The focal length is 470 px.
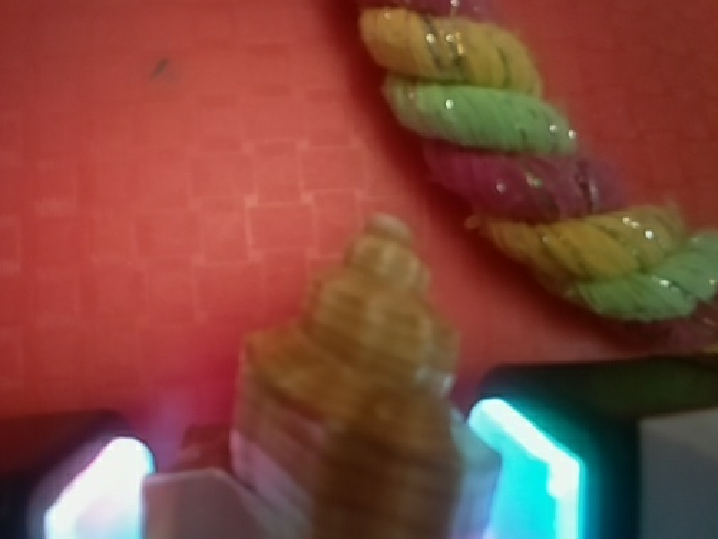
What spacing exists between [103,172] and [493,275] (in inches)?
2.29

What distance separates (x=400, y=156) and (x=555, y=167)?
2.1 centimetres

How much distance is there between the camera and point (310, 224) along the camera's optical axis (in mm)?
68

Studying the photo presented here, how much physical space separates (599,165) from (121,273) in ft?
0.215

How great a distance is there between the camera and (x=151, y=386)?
0.061 m

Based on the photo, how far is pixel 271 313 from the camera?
0.065 metres

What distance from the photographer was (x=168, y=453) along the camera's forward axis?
6.1 centimetres

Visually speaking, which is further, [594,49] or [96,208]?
[594,49]

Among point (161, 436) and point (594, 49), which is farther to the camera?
point (594, 49)

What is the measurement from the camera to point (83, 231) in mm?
61

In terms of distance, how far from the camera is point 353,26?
73 mm

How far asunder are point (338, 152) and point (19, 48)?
1.95 inches

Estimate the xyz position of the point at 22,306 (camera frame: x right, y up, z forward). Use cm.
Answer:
(-4.5, -0.5, 5.8)

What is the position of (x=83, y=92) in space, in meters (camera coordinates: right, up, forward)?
(-0.039, 0.026, 0.063)

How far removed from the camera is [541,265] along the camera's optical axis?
6.5cm

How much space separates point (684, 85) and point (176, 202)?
0.294 feet

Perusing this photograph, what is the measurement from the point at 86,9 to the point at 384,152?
1.94 inches

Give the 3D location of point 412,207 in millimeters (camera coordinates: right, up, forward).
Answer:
(8, 9, 71)

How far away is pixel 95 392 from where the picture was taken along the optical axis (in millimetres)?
59

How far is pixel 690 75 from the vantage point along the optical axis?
3.38 inches
